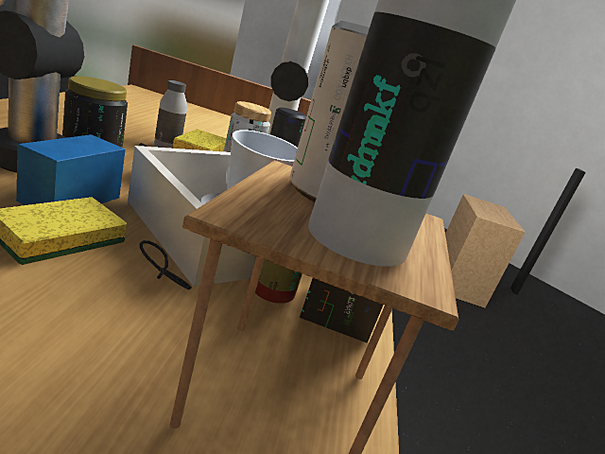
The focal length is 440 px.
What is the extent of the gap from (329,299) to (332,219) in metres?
0.213

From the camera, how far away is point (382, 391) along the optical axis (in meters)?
0.242

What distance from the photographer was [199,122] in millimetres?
1051

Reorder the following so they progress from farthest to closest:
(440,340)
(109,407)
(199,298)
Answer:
(440,340) → (109,407) → (199,298)

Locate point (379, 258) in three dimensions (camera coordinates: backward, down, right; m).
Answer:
(-0.230, 0.016, 0.040)

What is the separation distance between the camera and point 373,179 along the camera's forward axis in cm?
21.3

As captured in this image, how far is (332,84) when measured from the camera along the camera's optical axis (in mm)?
267

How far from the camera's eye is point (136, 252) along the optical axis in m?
0.470

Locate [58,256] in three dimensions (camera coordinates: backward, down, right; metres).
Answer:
(-0.424, 0.029, -0.234)

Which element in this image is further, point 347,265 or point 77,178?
point 77,178

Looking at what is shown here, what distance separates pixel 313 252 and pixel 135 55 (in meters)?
1.169

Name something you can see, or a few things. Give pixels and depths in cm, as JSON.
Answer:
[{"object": "sponge", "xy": [58, 229], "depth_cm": 42.2}, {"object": "jar", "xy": [95, 109], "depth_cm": 62.7}, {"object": "bottle", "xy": [171, 114], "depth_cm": 77.0}]

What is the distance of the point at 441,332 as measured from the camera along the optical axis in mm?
2334

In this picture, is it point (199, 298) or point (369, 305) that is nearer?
point (199, 298)

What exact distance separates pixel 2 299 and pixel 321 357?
0.268 meters

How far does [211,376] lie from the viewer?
13.43 inches

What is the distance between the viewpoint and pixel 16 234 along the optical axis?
396 mm

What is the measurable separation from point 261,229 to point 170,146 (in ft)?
2.030
